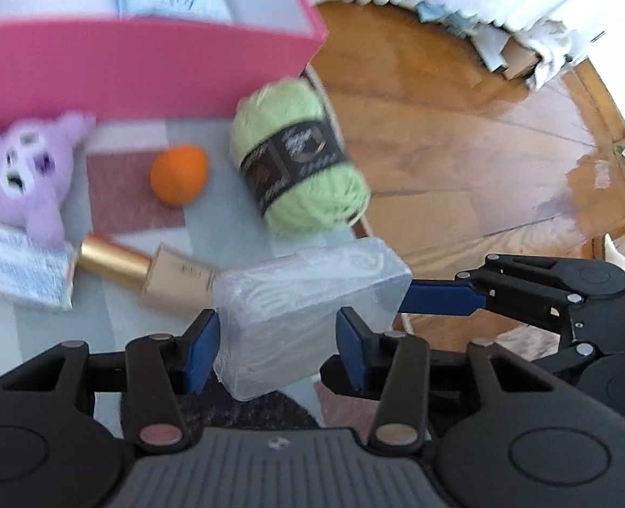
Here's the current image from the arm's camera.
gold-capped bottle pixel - (143, 270)
